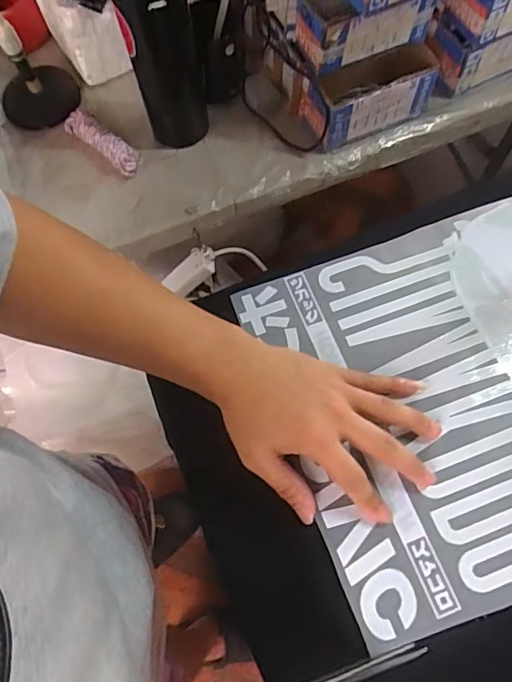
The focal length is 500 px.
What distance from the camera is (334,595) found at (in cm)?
52.3

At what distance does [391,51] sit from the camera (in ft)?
2.071

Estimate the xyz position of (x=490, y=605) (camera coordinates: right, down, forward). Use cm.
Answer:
(16.4, 18.5, 35.3)

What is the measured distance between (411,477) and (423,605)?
0.087 metres

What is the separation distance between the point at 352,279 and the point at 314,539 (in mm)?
278

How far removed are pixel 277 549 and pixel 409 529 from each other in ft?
0.706

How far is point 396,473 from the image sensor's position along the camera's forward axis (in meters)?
0.387

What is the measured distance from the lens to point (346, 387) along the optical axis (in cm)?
38.2

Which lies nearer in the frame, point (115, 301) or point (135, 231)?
point (115, 301)

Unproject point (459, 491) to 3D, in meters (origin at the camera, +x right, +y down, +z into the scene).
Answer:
(0.155, 0.115, 0.384)

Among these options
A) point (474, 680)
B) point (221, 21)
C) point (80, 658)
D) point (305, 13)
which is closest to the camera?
point (80, 658)

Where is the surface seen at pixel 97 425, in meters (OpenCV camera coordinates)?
(-0.240, 0.128, 0.764)

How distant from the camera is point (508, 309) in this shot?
441 millimetres

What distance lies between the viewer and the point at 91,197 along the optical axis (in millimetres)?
678

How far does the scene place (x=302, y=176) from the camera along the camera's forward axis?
2.226ft

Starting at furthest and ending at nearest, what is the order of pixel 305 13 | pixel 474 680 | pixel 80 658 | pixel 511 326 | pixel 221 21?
pixel 221 21, pixel 305 13, pixel 511 326, pixel 474 680, pixel 80 658

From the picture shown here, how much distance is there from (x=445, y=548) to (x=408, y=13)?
1.900 ft

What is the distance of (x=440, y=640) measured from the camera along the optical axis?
34.5cm

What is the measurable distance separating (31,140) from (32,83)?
0.251ft

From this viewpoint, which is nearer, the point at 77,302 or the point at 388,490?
the point at 77,302

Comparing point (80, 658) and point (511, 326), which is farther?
point (511, 326)

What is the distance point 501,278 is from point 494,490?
18.8 centimetres

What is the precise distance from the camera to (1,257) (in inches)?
11.69
